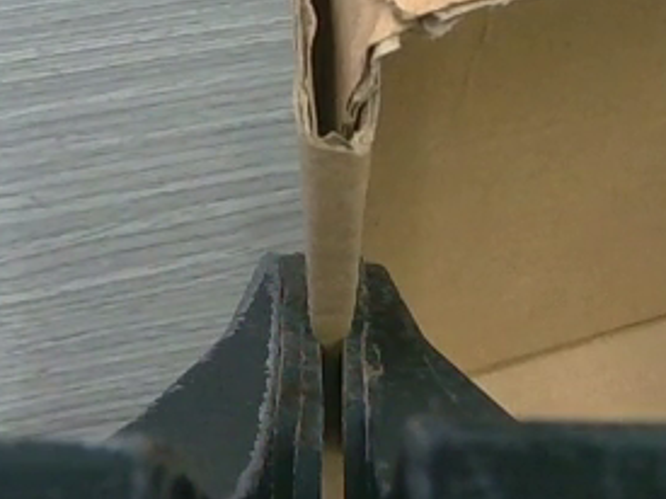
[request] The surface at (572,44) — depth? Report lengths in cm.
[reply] 12.2 cm.
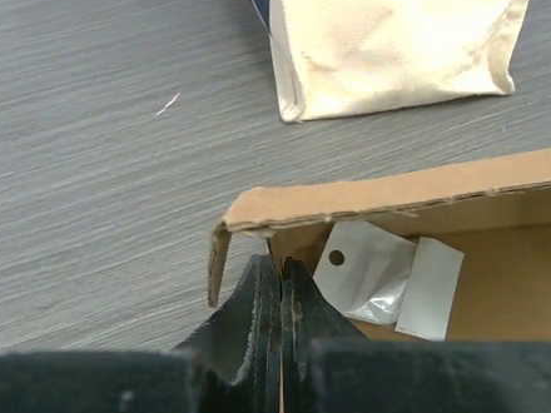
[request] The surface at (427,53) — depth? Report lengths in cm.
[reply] 27.6 cm.
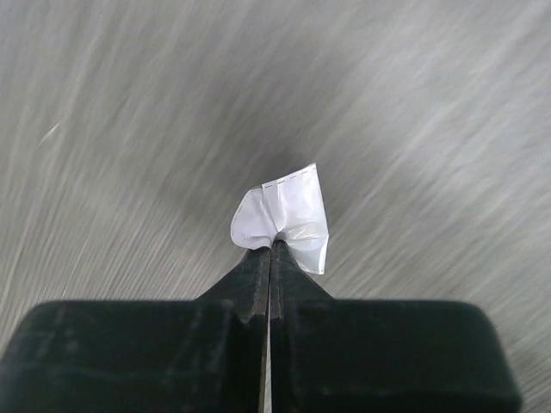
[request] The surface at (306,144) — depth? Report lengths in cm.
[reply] 14.2 cm.
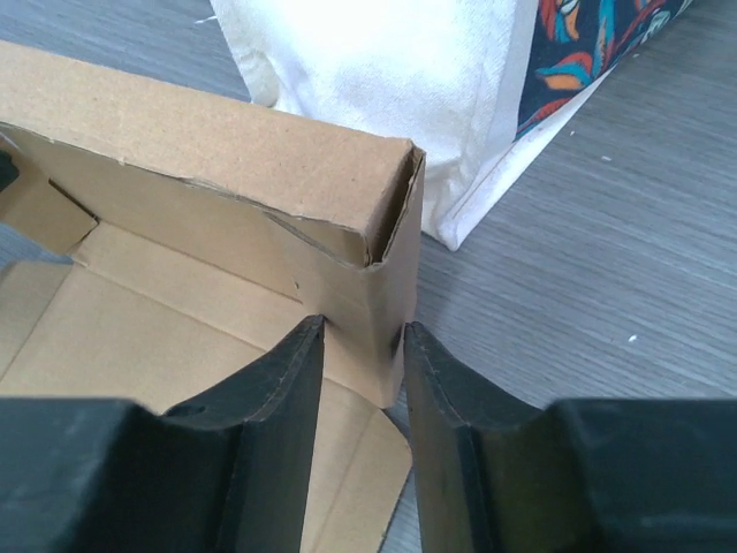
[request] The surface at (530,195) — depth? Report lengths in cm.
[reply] 22.6 cm.
